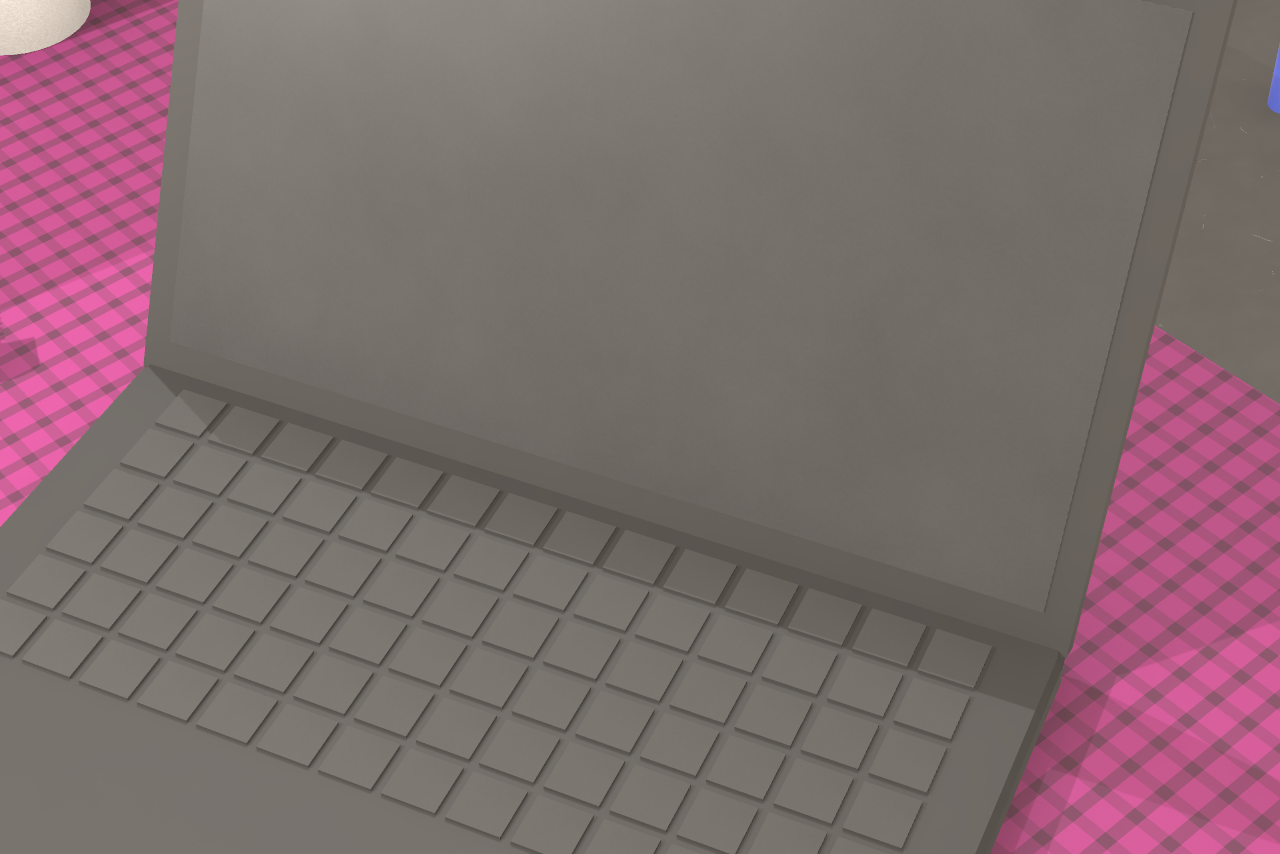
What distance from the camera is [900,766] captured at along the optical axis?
586 millimetres

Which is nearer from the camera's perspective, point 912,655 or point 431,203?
point 912,655

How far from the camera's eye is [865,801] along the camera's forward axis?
0.579 m

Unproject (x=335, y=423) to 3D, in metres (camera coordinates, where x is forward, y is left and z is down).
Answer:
(0.687, 0.093, -0.001)

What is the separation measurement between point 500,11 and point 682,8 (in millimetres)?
55

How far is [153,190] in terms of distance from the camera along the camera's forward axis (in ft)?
2.599

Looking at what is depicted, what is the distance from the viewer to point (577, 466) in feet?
2.158

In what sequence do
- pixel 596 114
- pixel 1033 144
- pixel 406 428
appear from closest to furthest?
pixel 1033 144 < pixel 596 114 < pixel 406 428

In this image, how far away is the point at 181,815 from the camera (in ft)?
1.909

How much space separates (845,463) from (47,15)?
0.396 m

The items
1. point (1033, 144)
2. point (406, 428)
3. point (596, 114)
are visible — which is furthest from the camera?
point (406, 428)

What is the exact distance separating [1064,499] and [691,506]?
0.109 m

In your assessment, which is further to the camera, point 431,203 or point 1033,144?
point 431,203

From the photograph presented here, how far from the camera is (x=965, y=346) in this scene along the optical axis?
23.72 inches

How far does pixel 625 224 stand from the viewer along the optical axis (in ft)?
2.074

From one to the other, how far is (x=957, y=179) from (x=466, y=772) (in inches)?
7.99

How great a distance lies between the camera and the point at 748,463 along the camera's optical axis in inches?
25.04

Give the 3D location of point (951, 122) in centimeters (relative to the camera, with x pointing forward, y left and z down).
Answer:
(58.9, -8.2, -8.0)

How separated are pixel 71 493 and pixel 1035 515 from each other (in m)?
0.283

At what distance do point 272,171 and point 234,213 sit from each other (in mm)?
20

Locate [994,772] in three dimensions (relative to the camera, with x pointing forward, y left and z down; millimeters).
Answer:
(585, -93, 90)

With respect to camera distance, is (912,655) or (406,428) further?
(406,428)

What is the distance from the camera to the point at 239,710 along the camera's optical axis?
605 mm
